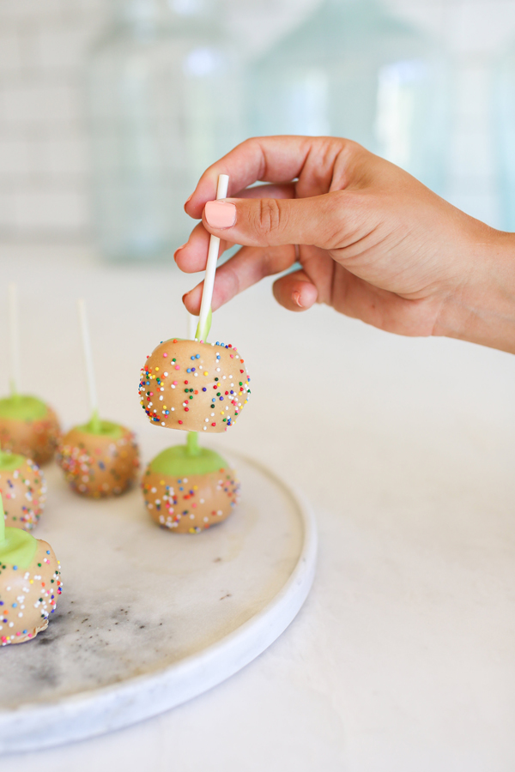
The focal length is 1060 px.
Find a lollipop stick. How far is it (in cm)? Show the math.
Position in the image: (211, 268)
Endpoints: (201, 339), (223, 174)
Size in pixels = sqrt((223 - 201)^2 + (339 - 174)^2) = 166 px
Actual size ≈ 6.6 cm
Distance from the camera = focal length * actual size / size in pixels = 1060 * 6.6 / 166 = 42.1 cm
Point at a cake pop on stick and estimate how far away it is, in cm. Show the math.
Position in the image: (196, 370)
Endpoints: (185, 429), (227, 177)
Size in pixels = sqrt((227 - 185)^2 + (429 - 177)^2) = 255 px
Actual size ≈ 9.8 cm
Distance from the camera = focal length * actual size / size in pixels = 1060 * 9.8 / 255 = 40.7 cm
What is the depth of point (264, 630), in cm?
38.5
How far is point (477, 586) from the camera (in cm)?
42.1
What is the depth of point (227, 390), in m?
0.41
